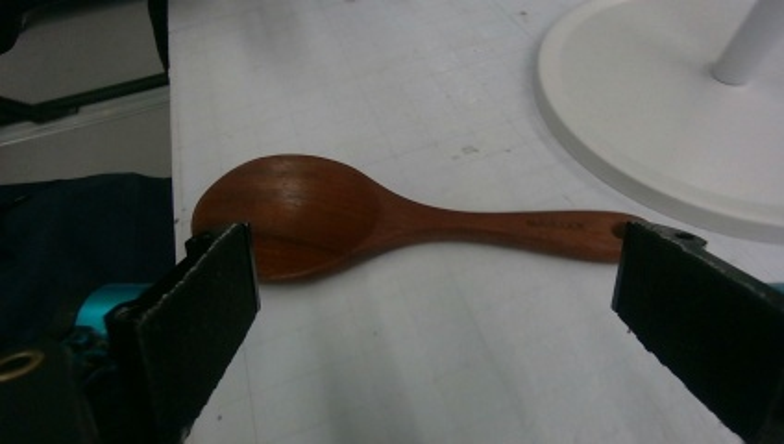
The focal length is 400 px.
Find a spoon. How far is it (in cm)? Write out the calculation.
Location: (328, 219)
Edges: (193, 218), (637, 218)
Apparent span = 637 - 193 = 444 px
Physical span ≈ 20.5 cm
Distance = focal length × physical span / apparent span = 400 × 20.5 / 444 = 18.5 cm
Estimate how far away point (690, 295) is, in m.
0.074
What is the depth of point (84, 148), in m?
1.205
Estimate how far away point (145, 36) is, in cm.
152.1
